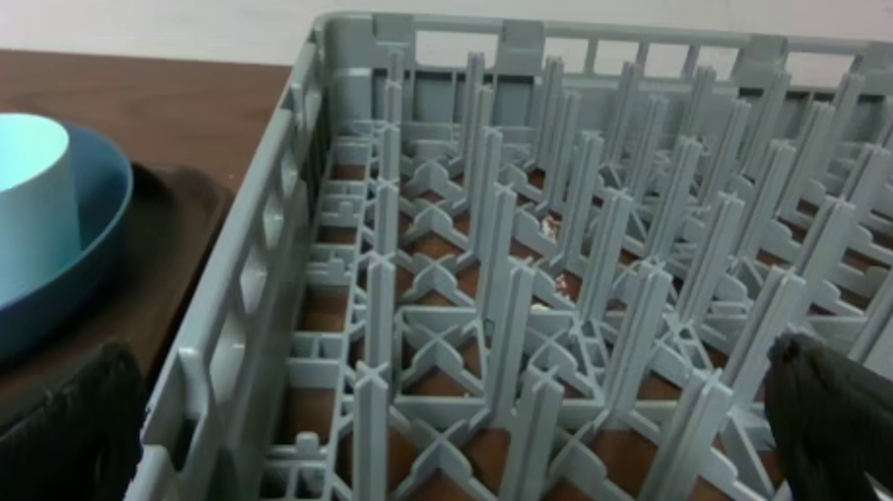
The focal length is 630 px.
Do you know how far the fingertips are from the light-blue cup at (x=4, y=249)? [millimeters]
265 millimetres.
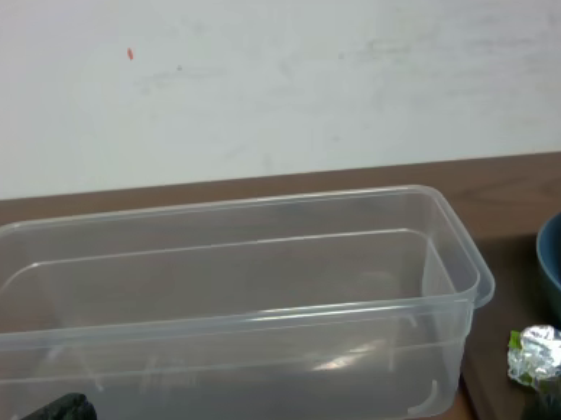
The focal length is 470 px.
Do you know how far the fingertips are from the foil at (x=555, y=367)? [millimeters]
246 millimetres.
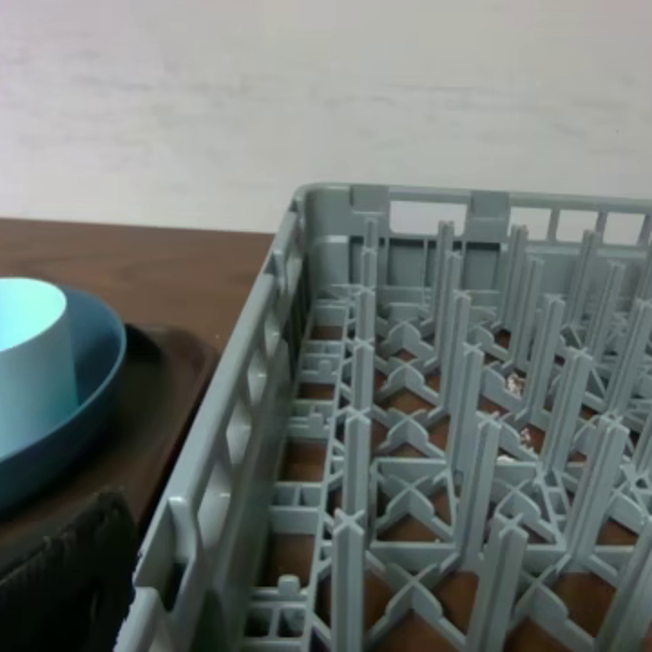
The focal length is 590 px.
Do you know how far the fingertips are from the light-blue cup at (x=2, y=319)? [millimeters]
305 millimetres.
